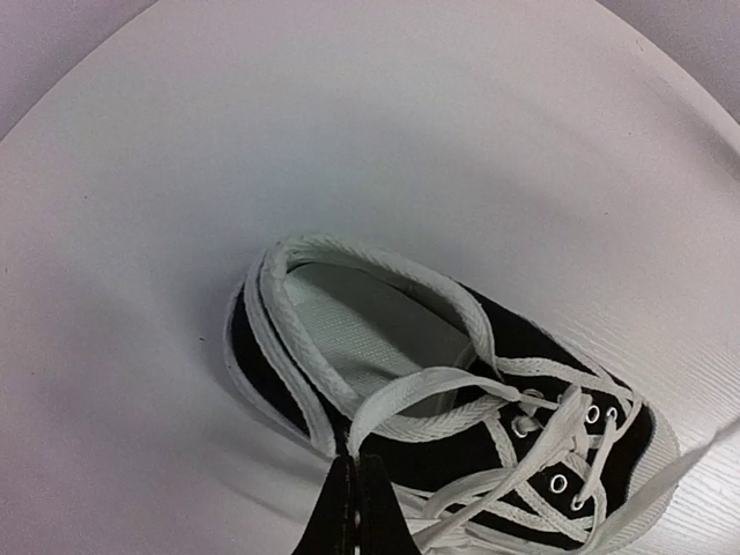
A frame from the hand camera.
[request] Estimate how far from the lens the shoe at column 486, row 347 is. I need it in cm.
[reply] 12.4 centimeters
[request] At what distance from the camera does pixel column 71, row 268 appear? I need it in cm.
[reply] 17.3 centimeters
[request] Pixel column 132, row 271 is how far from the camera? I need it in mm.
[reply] 178 millimeters
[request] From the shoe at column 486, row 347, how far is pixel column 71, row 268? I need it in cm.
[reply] 20.4 centimeters
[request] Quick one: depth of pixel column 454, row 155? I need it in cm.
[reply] 23.0 centimeters
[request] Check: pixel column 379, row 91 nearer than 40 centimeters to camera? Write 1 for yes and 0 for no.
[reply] 1
